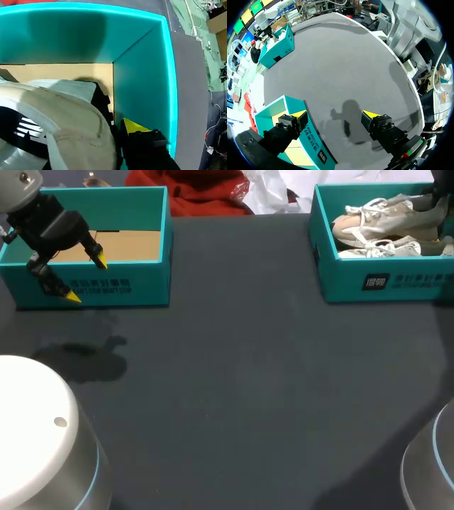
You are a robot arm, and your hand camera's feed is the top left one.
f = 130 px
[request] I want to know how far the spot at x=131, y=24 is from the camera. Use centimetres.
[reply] 9.2 cm.
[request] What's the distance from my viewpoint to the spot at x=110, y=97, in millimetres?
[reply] Close to 211 mm.
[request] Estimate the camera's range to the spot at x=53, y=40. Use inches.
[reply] 4.2 in, roughly.
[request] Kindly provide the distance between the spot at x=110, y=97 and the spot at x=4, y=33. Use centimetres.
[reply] 17.2 cm
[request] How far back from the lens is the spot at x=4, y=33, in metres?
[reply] I'd estimate 0.076 m.
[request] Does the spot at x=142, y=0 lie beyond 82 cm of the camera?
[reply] yes
